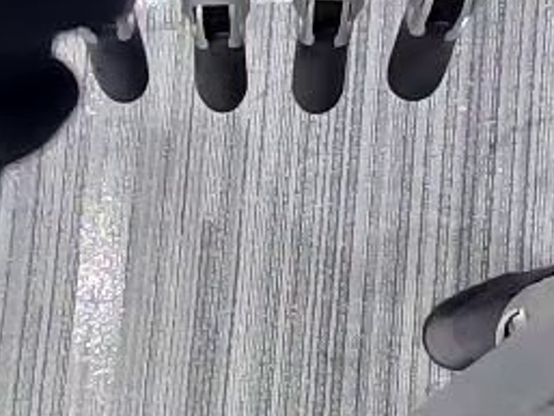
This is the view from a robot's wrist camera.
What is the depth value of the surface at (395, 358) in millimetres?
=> 613 mm
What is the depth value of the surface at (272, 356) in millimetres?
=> 637 mm
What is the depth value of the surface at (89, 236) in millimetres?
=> 693 mm
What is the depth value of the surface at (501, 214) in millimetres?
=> 617 mm
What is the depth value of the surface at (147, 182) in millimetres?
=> 685 mm
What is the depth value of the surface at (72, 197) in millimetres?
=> 702 mm
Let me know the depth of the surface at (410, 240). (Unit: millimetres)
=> 624 mm
